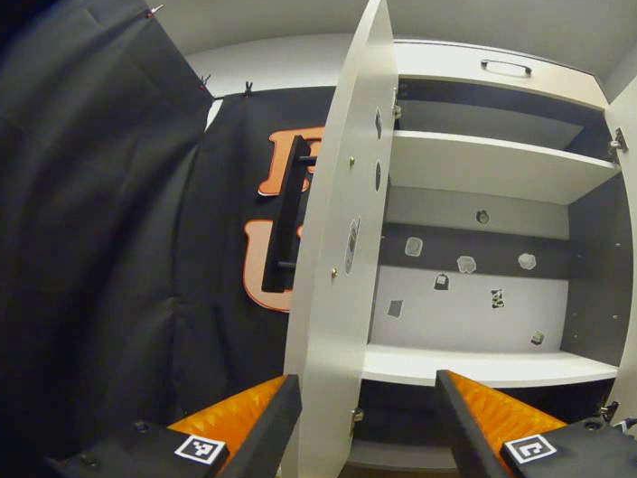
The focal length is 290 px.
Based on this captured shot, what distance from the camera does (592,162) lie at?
370mm

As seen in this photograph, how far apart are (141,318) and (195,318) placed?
0.210 meters

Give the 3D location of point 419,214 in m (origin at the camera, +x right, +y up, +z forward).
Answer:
(0.266, 0.075, 0.728)

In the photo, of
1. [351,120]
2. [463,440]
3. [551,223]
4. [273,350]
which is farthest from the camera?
[273,350]

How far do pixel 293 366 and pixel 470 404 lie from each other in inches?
4.49

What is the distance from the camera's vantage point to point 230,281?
0.990 meters

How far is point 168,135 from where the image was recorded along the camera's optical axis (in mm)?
917

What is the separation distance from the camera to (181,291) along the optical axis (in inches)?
38.49

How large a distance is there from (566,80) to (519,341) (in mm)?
756

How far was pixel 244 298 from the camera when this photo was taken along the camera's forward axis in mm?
975

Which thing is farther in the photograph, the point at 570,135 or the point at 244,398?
the point at 570,135

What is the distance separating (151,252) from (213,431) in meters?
0.970

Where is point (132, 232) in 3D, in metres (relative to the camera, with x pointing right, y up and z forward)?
(-0.626, 0.028, 0.822)

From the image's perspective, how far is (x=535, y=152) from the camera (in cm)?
42.1

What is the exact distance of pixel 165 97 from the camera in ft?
2.764

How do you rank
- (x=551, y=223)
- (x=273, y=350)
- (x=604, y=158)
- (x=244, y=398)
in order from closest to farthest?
(x=244, y=398) < (x=604, y=158) < (x=551, y=223) < (x=273, y=350)

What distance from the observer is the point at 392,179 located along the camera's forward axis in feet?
2.384

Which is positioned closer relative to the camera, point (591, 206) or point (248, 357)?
point (591, 206)

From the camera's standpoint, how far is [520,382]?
0.321 meters

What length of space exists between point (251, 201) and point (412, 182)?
0.573 m

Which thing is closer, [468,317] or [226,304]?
[468,317]

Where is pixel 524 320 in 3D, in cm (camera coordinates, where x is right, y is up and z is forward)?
(51.0, -23.5, 56.6)

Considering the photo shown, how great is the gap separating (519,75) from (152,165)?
43.83 inches
